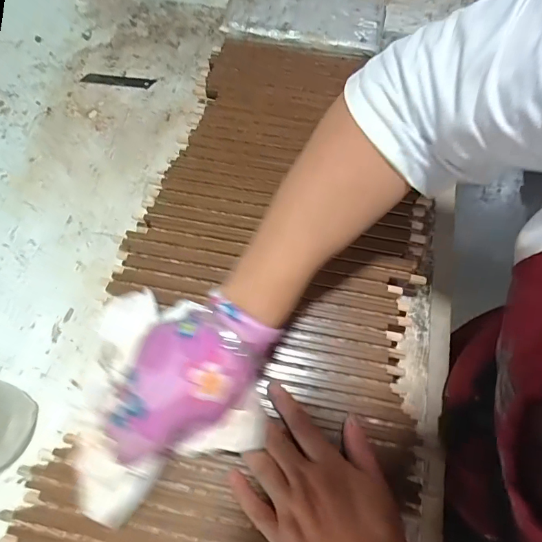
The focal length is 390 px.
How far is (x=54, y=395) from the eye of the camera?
0.374m

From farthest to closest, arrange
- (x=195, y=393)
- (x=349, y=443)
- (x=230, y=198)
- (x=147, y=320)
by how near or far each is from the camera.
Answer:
(x=230, y=198) → (x=147, y=320) → (x=349, y=443) → (x=195, y=393)

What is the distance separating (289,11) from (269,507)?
550mm

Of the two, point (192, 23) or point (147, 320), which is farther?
point (192, 23)

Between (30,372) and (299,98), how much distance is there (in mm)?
412

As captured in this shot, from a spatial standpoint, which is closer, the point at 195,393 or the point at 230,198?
the point at 195,393

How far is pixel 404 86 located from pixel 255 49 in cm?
32.2

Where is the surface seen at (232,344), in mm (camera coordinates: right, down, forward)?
(-26, 51, 272)

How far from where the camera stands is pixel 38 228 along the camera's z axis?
45.0 centimetres

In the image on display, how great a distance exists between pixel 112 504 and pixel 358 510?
16.6 centimetres

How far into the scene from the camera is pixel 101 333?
1.069 ft

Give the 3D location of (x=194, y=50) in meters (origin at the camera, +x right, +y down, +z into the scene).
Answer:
(-0.110, -0.320, 0.570)

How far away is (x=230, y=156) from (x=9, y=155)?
0.944 feet

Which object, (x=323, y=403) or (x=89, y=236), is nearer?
(x=323, y=403)

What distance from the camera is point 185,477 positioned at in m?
0.304

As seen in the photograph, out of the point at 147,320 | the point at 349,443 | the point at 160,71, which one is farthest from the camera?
the point at 160,71

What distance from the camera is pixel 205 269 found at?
14.77 inches

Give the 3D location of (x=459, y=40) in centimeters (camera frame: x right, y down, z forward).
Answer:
(10.6, -13.0, 22.2)

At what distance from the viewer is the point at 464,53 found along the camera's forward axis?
0.715 ft

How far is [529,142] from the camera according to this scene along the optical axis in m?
0.209

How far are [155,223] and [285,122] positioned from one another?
7.31 inches

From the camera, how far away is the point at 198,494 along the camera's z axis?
300 mm

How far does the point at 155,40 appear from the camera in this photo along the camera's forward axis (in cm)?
58.4
